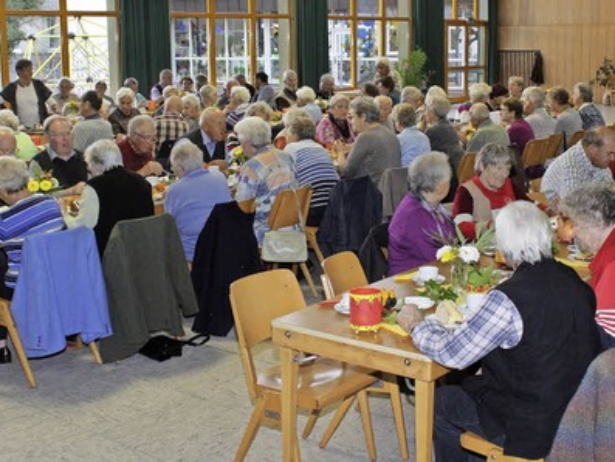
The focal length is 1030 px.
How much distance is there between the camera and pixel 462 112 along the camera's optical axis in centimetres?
1241

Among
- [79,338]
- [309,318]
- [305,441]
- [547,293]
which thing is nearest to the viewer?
[547,293]

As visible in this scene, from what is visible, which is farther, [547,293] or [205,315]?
[205,315]

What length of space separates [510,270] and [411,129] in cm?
380

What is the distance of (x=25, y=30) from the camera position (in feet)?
49.7

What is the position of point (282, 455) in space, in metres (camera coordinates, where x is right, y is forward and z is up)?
(-0.10, 4.24, -0.92)

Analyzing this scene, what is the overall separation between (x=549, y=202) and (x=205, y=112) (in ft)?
10.3

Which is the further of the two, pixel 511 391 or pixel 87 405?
pixel 87 405

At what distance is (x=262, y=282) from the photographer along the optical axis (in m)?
4.18

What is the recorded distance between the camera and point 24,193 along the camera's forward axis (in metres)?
5.37

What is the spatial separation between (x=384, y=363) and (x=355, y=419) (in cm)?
133

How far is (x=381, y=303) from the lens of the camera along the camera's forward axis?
3854 millimetres

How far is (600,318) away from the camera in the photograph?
3.65 m

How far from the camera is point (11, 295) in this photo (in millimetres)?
5405

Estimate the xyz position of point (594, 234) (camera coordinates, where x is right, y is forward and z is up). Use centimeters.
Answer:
(108, 384, -1)

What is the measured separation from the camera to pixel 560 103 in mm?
10162

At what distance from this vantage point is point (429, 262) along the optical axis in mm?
4859

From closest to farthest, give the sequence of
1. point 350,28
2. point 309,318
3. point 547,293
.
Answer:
point 547,293, point 309,318, point 350,28

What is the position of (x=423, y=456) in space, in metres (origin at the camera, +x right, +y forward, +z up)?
(0.41, 3.64, -0.80)

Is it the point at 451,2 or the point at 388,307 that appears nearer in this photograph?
the point at 388,307

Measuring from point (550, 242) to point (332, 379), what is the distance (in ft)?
4.11

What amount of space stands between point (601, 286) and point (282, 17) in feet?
50.7

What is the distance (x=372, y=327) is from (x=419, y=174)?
1.31 meters
